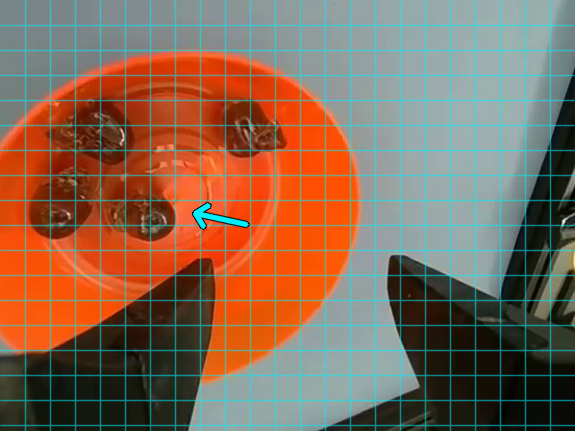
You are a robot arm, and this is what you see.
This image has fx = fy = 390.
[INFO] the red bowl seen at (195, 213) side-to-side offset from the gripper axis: 0.039 metres to the left
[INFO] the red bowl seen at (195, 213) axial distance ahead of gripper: 0.055 metres
